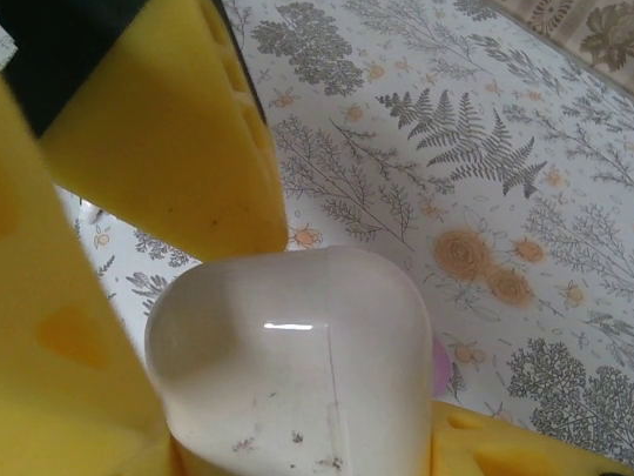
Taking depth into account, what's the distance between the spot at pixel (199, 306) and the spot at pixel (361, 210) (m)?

~0.297 metres.

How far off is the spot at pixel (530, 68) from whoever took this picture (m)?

~0.468 metres.

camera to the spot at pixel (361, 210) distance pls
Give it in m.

~0.361 metres.

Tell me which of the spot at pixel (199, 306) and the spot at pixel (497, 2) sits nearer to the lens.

The spot at pixel (199, 306).

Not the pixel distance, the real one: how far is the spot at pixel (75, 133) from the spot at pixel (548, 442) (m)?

~0.099 metres.

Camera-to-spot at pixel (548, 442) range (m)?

~0.072 metres.

